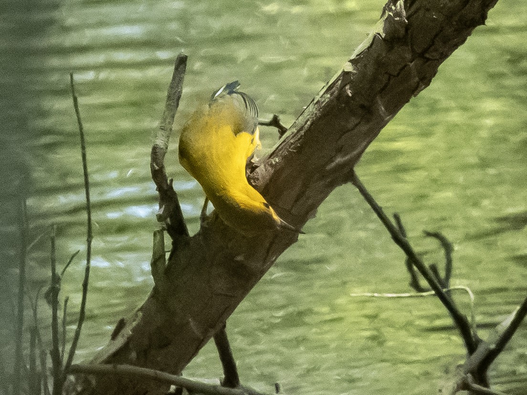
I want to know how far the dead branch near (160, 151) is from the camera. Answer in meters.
About 0.609 m from the camera.
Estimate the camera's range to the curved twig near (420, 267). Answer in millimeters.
Its depth is about 683 mm.
